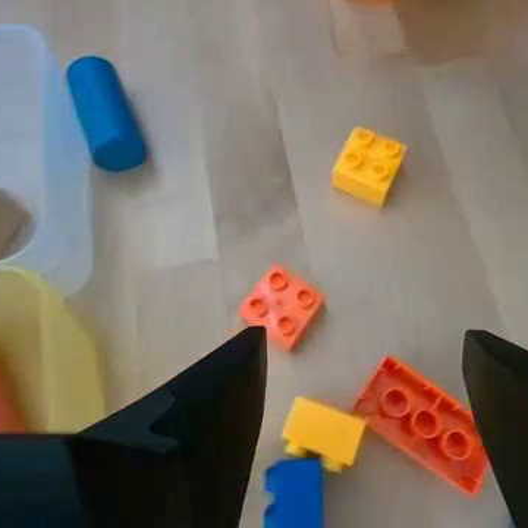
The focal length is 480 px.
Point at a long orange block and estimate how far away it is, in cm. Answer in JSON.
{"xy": [424, 426], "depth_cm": 21.3}
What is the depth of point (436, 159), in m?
0.28
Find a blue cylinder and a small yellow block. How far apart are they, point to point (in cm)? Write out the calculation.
Blue cylinder: at (104, 113), depth ≈ 26.0 cm
Small yellow block: at (324, 430), depth ≈ 20.0 cm
Difference across the image ≈ 19.4 cm
Depth difference = 26.0 - 20.0 = 6.0 cm
Total distance = √(difference across the image² + depth difference²) = √(19.4² + 6.0²) = 20.3 cm
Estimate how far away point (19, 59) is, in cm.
24.3
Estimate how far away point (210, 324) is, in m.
0.25
